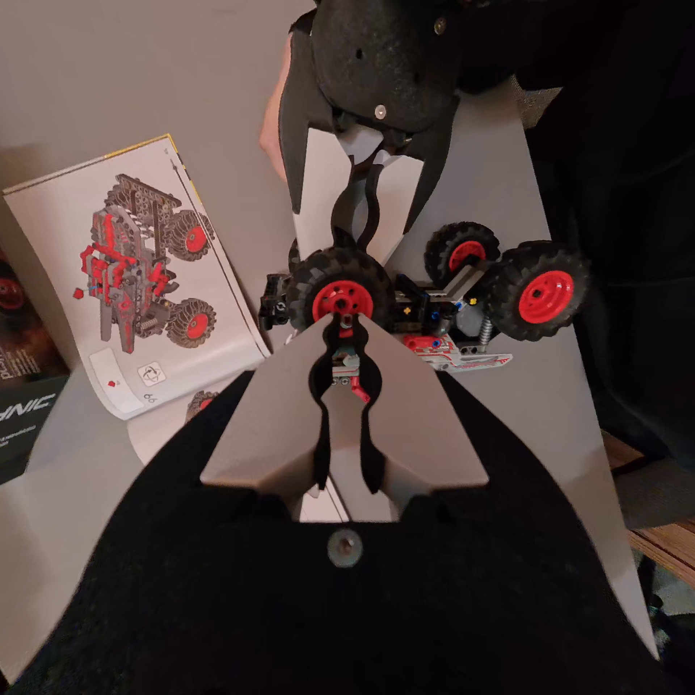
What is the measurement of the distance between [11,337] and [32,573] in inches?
7.82

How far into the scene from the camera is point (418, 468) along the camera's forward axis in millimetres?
67

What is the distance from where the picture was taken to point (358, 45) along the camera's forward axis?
13.0 cm

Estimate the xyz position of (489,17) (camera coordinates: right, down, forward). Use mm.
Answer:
(98, -226, 200)

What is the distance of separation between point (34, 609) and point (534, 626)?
15.33 inches

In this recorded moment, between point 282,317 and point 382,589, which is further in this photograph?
point 282,317

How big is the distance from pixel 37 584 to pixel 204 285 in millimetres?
282

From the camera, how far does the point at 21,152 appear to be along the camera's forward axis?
214 mm

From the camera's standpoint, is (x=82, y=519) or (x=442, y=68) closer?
(x=442, y=68)

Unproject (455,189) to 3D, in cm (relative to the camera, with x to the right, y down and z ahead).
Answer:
(9.7, -14.2, 26.2)

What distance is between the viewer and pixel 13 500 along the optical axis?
0.232 metres

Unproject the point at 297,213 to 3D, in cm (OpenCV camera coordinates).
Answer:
(-2.8, -7.5, 16.3)

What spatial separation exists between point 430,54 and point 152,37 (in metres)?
0.224

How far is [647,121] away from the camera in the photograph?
197 mm

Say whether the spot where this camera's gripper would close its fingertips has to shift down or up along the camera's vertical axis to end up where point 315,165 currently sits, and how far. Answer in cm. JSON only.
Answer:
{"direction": "up", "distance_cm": 8.1}

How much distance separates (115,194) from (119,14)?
5.10 inches

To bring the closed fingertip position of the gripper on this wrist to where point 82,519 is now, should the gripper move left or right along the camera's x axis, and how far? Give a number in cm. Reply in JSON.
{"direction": "left", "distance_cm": 21.8}

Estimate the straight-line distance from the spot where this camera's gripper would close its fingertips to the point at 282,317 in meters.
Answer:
0.040

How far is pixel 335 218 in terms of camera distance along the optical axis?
0.249 meters

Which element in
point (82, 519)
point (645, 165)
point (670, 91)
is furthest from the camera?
point (82, 519)

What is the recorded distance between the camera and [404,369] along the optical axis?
0.323 feet

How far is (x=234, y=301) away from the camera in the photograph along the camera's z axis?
0.235 metres

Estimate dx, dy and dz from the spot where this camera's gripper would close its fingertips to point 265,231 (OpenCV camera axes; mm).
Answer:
(-69, -82, 90)

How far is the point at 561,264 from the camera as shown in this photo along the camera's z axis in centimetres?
15.2

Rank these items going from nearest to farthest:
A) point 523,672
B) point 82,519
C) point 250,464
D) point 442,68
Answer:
point 523,672
point 250,464
point 442,68
point 82,519

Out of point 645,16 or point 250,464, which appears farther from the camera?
point 645,16

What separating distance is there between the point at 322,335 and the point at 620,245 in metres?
0.266
